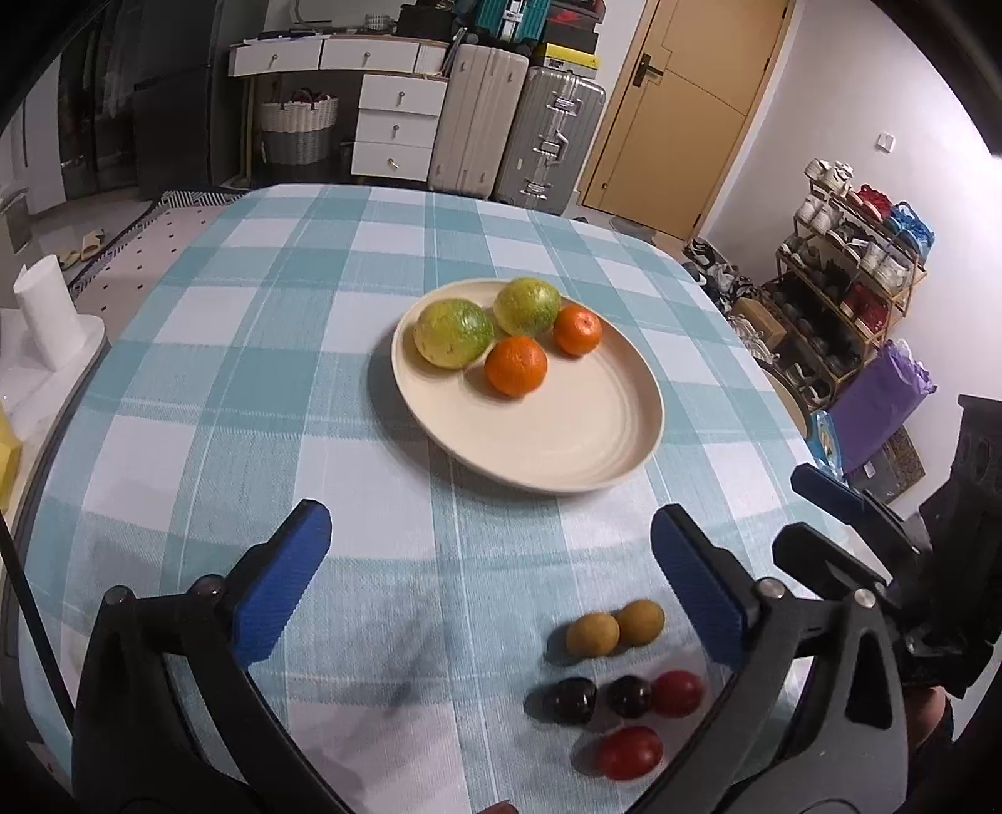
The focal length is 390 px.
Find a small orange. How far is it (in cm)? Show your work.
Location: (516, 365)
Edges: (495, 388), (539, 344)
Size in pixels = √((539 - 495)² + (388 - 344)²) = 62 px
Physical size ≈ 4.1 cm
Distance from the camera = focal length · physical size / size in pixels = 390 · 4.1 / 62 = 25.8 cm
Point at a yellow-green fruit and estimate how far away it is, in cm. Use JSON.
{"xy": [593, 637], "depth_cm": 15.0}
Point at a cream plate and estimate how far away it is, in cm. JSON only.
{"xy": [593, 422], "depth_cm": 27.0}
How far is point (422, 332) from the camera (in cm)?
23.9
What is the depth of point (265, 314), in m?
0.27
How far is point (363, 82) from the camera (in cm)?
109.7
